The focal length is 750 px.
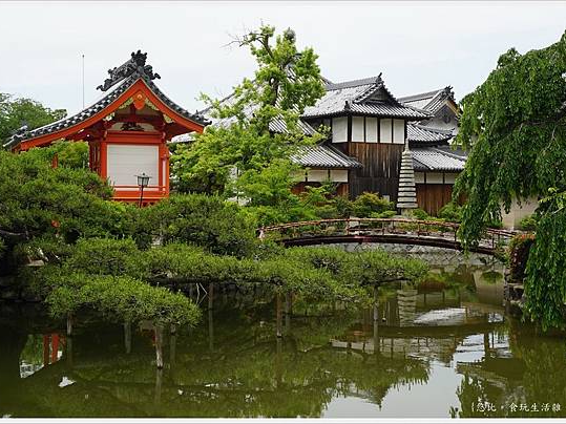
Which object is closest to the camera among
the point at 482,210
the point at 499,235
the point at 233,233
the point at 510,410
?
the point at 510,410

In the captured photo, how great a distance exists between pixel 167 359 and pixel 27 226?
3350 mm

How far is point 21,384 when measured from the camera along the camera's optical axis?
10169mm

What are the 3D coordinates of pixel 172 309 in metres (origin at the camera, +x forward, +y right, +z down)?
(10.05, -1.47, 1.30)

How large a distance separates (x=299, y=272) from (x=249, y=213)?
7.86m

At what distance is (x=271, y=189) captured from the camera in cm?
2133

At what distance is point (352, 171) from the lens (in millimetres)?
29893

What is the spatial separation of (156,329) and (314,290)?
2.93m

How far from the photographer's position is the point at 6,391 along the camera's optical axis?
9802 mm

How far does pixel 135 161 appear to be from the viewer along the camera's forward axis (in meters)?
17.0

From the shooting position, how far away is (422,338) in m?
13.5

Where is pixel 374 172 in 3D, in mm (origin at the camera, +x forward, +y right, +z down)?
(30440, 3695, -1593)

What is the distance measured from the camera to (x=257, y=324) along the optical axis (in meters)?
14.8

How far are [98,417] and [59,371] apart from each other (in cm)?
238

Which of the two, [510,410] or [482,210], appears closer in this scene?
[510,410]

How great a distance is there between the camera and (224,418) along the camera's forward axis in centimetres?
882

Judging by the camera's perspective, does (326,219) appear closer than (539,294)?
No

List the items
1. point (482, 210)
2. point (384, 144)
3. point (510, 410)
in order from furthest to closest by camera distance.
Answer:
point (384, 144) → point (482, 210) → point (510, 410)

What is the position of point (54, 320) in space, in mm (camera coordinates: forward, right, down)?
(14208, -4322, 2052)

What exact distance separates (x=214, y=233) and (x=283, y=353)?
8.56 ft

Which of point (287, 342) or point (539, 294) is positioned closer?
point (539, 294)

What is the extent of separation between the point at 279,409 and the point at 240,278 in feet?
10.8

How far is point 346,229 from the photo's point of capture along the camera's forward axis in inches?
846
